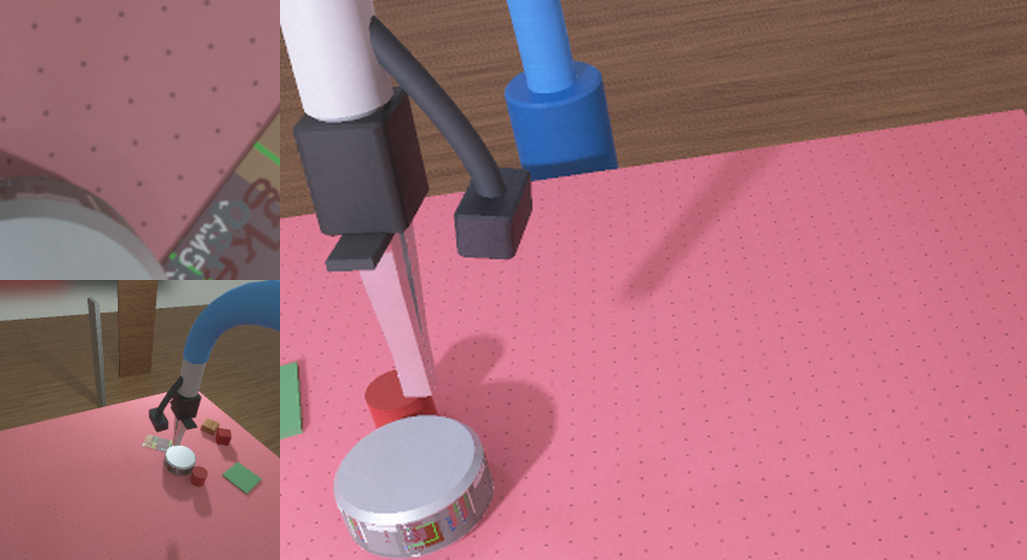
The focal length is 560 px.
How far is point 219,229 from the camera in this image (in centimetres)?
19.3

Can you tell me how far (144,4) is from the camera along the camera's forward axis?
0.175 meters

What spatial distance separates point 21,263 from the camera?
142 mm

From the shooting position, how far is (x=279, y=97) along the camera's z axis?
0.628 feet

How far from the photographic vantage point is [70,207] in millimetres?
146
